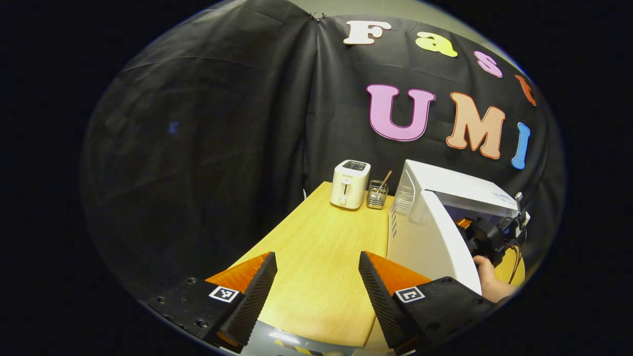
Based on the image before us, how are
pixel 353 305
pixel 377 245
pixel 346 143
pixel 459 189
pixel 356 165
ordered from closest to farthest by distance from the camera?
pixel 353 305
pixel 459 189
pixel 377 245
pixel 356 165
pixel 346 143

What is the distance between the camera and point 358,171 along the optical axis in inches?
22.03

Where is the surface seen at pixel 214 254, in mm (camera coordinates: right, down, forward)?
(-364, 302, 435)

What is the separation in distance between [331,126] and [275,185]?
426 millimetres

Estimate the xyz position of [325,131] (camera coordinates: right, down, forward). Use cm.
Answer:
(4.5, -26.6, 78.5)

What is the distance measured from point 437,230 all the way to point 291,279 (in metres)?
0.307

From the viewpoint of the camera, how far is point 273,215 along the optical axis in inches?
30.55

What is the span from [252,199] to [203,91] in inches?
18.23

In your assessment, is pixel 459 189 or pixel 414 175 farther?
pixel 414 175

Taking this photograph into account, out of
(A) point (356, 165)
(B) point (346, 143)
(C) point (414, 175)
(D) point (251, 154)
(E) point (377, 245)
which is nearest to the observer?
(C) point (414, 175)

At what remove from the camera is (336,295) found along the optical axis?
0.840 ft

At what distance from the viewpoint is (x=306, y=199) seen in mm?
649

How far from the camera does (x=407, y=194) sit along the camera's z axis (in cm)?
36.2

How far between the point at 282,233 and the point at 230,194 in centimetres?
22.7

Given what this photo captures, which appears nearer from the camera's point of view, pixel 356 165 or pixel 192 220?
pixel 192 220

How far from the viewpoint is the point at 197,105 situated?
311mm

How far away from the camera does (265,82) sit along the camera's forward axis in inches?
19.40

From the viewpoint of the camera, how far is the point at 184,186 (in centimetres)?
33.3

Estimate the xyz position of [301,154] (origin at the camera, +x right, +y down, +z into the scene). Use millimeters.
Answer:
(-81, -139, 844)

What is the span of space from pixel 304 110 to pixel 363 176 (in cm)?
47.3

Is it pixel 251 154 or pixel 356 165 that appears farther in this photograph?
pixel 356 165

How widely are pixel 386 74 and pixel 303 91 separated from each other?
41.7 centimetres

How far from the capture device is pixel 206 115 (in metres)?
0.348
